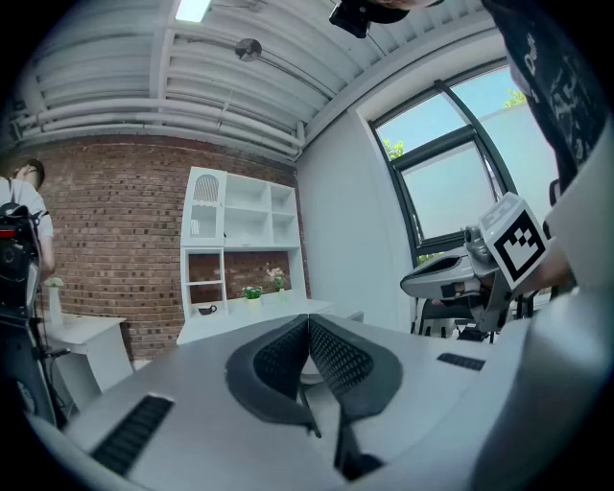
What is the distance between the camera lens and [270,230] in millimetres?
1253

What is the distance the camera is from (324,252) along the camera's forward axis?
5.131ft

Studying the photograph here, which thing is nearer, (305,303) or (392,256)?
(392,256)

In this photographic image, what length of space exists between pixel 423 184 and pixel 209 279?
6.856ft

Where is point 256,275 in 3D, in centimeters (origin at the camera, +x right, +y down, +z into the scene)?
(-50.3, 30.9, 140.2)

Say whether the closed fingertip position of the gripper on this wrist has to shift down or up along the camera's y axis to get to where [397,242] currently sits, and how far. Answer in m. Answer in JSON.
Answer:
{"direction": "up", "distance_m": 0.076}

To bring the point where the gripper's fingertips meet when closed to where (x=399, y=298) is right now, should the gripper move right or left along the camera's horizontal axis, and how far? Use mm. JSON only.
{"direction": "right", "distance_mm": 686}

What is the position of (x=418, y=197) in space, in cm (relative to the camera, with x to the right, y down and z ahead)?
(101.3, -43.6, 108.5)

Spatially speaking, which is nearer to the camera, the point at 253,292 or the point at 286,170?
the point at 253,292

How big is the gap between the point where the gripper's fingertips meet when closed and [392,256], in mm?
1112

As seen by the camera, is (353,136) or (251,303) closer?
(251,303)

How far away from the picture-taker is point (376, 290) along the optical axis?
1099mm

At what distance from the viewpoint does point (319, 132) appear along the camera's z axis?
1.613 m

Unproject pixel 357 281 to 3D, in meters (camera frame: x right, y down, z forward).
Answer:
(0.456, 0.328, 1.244)

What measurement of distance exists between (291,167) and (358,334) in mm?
2277

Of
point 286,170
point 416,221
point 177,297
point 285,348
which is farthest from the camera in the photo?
point 286,170

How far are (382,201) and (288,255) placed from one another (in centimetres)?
106.3

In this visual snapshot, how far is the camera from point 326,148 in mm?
1534

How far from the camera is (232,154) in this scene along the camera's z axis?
145.1 centimetres

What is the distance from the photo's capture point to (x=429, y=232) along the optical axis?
40.43 inches

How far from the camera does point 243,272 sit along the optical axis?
4.347 feet

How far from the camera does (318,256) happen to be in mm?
1630

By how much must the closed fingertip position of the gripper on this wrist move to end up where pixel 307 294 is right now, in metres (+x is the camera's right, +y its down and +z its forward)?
(0.003, 0.559, 1.615)

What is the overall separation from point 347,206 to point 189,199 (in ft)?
4.369

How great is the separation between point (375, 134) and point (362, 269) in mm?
1446

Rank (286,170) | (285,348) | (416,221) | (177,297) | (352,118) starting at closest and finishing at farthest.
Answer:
(285,348), (177,297), (416,221), (352,118), (286,170)

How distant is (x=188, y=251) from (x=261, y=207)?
792mm
